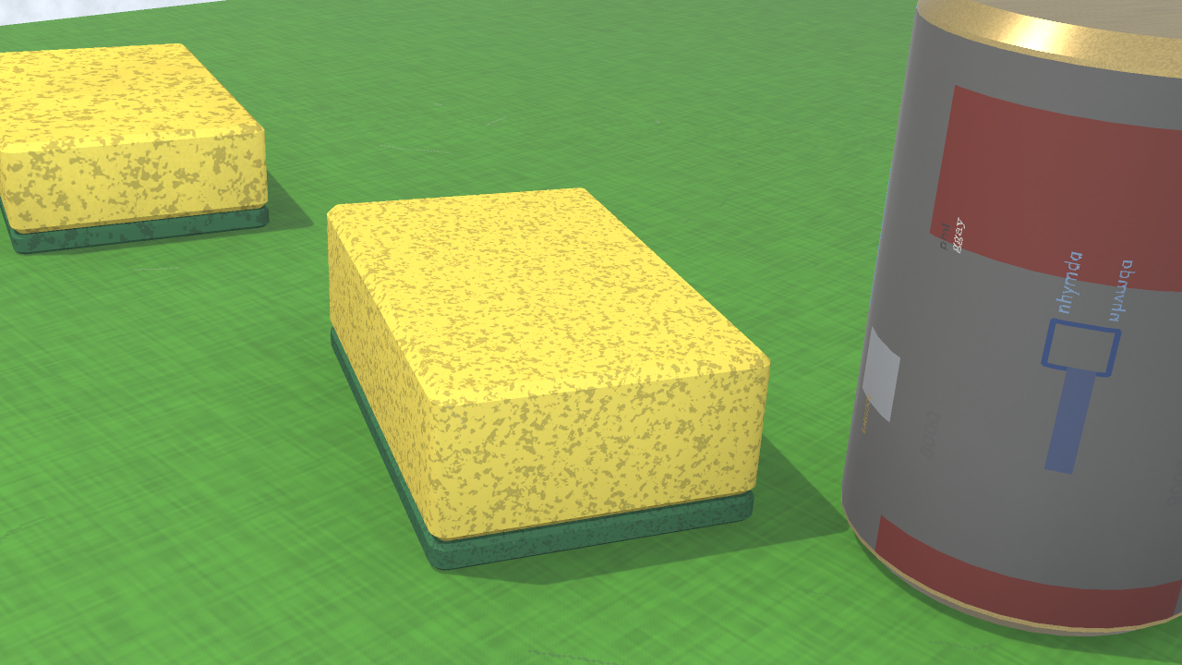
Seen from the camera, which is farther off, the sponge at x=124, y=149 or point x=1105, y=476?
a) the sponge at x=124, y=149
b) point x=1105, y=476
a
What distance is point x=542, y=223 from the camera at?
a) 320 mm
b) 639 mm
a
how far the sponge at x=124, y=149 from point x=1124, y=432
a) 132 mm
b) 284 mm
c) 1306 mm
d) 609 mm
b
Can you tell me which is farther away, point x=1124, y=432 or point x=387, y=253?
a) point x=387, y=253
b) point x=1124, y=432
a
